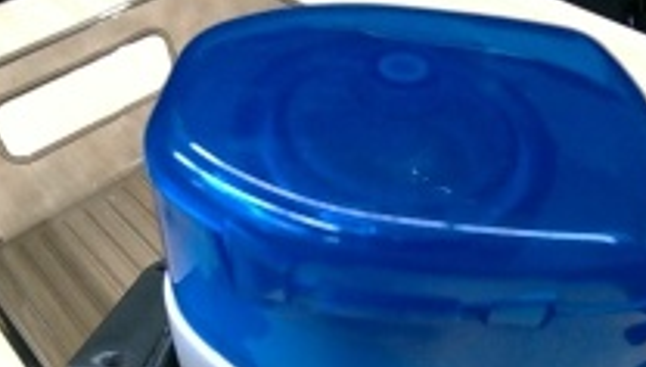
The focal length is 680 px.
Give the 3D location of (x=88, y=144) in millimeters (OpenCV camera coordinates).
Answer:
(-104, -17, 306)

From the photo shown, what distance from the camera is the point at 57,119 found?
367 millimetres

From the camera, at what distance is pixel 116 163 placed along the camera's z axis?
319mm

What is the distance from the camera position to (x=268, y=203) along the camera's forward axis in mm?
60

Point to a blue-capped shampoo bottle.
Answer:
(417, 293)

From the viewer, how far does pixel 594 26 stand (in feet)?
1.278

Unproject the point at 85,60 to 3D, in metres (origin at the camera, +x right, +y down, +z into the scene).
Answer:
(-0.097, -0.050, 0.286)

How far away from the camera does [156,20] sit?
0.302 metres

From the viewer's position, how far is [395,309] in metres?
0.059

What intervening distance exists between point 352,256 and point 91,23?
0.840ft

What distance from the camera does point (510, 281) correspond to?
0.058 metres

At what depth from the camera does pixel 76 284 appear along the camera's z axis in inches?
10.95
